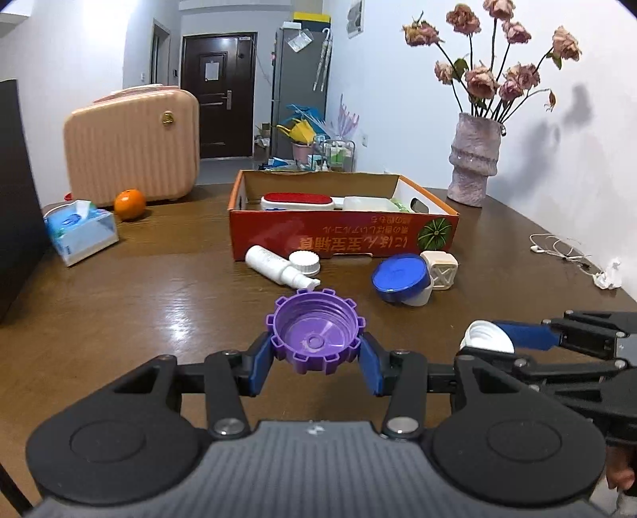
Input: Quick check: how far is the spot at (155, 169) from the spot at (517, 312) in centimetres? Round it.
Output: 67 cm.
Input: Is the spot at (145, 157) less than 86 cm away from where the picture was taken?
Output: Yes.
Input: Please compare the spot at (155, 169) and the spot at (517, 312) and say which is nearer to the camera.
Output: The spot at (517, 312).
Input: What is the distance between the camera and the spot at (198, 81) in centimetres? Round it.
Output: 375 cm.
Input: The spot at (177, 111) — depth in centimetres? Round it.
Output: 47 cm.
